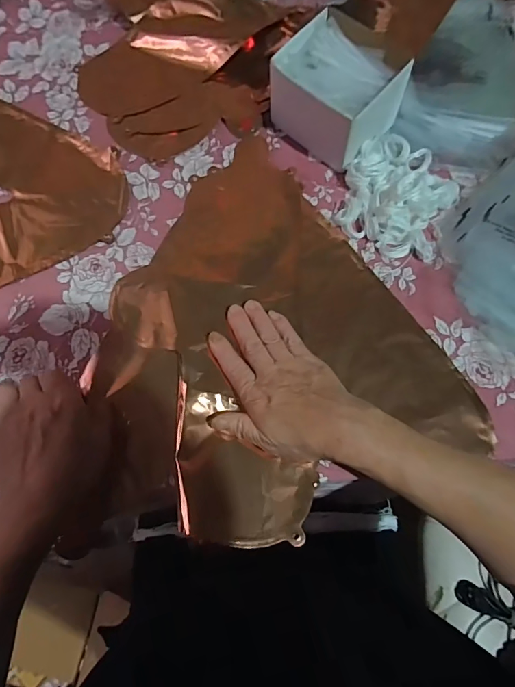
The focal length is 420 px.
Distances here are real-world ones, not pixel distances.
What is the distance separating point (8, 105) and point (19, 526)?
0.51 metres

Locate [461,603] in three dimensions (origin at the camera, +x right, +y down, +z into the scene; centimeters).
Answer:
(30.5, 39.3, 61.9)

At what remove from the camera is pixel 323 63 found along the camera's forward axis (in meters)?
0.46

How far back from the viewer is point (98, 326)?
1.360 feet

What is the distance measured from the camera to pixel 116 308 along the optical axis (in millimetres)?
422

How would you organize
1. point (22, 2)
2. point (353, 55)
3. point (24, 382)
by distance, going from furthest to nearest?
point (22, 2), point (353, 55), point (24, 382)

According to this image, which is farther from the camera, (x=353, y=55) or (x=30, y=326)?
(x=353, y=55)

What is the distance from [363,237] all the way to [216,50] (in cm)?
30.4

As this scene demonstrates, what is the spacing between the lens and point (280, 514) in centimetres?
35.0

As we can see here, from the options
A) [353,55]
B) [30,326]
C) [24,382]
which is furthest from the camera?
[353,55]

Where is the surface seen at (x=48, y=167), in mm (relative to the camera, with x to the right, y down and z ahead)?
(-245, -203, 486)

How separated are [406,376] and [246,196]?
0.852 ft

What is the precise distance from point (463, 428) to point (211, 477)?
0.768 ft

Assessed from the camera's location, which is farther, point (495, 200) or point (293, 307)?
point (495, 200)

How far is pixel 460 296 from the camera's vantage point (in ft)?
1.46

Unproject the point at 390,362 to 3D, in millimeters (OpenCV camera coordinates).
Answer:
(127, 21, 412)

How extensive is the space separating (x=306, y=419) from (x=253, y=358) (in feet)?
0.26

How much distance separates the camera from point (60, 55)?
22.08 inches

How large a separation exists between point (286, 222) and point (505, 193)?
244mm

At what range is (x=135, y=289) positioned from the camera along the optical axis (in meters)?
0.43

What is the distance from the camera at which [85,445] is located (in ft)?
1.05

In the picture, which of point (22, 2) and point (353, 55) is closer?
point (353, 55)

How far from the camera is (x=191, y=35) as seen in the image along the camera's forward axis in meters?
0.55
